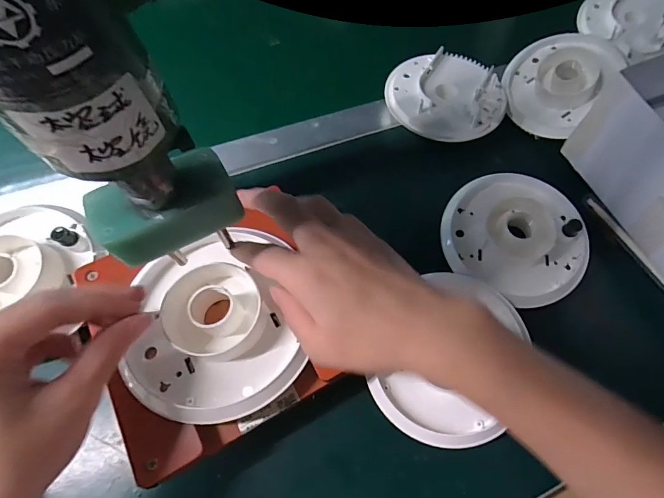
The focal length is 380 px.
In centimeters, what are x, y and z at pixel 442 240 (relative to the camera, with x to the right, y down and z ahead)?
(9.9, -0.7, 32.3)

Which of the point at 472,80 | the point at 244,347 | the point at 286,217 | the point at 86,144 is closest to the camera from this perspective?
the point at 86,144

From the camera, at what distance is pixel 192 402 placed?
237 millimetres

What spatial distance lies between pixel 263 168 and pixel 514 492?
339 mm

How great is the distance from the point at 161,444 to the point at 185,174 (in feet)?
0.52

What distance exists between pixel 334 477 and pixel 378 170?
0.881 feet

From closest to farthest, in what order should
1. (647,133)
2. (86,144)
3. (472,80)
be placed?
(86,144)
(647,133)
(472,80)

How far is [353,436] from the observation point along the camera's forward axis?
0.923 feet

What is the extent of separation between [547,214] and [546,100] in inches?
6.11

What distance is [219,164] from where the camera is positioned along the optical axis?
0.19m

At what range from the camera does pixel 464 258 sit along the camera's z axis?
322 mm

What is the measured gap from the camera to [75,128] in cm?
11.2

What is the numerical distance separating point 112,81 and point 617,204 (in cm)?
36.7

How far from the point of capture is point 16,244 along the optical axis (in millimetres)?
336

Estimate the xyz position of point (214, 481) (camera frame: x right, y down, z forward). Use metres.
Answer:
(-0.078, 0.159, 0.270)

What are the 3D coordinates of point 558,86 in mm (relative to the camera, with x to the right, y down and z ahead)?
(240, -171, 375)

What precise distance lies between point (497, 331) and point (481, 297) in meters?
0.10

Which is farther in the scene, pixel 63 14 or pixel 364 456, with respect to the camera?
pixel 364 456

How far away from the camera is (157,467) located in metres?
0.23

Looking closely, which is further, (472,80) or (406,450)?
(472,80)

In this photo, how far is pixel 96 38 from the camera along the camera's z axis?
0.333 ft

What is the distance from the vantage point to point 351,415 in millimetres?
288

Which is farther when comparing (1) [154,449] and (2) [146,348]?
(2) [146,348]
